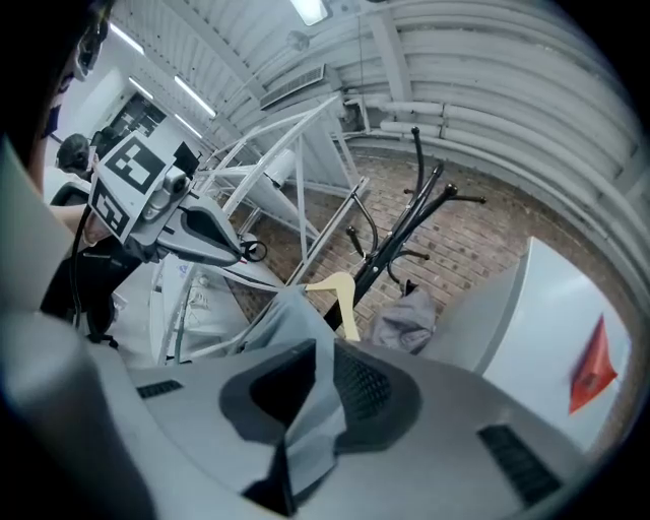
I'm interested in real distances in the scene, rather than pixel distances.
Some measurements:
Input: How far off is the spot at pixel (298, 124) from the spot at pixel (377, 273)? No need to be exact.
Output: approximately 690 mm
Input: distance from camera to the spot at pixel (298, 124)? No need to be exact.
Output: approximately 532 mm
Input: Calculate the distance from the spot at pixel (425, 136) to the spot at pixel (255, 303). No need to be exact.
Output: approximately 1837 mm
